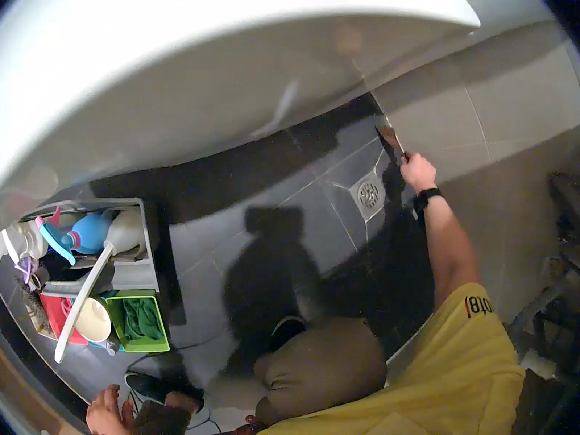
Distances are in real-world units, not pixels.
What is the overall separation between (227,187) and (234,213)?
0.06 meters

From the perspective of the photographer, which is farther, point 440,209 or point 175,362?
point 175,362

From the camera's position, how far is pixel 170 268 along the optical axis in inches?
16.50

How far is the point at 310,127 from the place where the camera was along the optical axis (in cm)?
48.6

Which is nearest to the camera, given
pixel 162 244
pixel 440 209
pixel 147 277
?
pixel 147 277

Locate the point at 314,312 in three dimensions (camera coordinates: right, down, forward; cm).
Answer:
(6.5, 24.3, 53.0)

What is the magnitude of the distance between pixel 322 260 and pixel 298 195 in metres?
0.17

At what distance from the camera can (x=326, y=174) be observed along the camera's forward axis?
51.6 centimetres

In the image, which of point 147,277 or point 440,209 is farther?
point 440,209

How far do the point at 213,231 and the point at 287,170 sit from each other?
20.7cm

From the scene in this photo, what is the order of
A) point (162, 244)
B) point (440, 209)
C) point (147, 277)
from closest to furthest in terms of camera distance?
point (147, 277), point (440, 209), point (162, 244)

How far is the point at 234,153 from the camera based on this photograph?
0.44m

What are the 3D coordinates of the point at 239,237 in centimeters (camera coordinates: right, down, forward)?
(-10.7, 4.3, 46.6)

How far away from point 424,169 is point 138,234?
577mm

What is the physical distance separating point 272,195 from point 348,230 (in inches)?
8.41

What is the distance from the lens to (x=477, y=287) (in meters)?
0.21

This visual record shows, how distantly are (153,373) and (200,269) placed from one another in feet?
1.16

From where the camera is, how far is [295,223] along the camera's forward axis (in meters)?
0.51

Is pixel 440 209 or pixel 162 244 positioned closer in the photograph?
pixel 440 209

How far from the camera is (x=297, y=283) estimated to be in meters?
0.52

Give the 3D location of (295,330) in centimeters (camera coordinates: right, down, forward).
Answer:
(1.6, 28.9, 52.0)

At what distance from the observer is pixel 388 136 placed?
1.839 ft

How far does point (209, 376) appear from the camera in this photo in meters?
0.47
